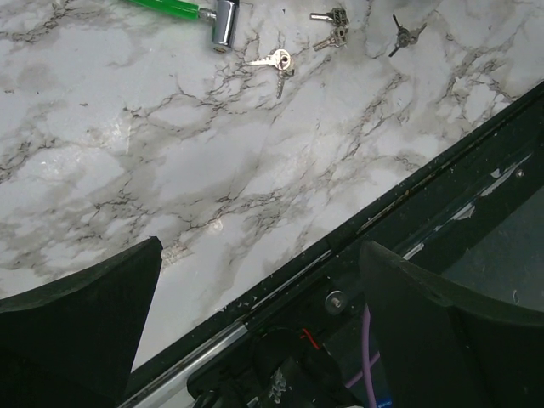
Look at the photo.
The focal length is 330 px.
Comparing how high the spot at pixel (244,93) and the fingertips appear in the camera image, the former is higher.
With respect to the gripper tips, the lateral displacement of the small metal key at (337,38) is 2.9 inches right.
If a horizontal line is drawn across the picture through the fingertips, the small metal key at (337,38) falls above it.
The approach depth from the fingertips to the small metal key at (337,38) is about 11.3 inches.
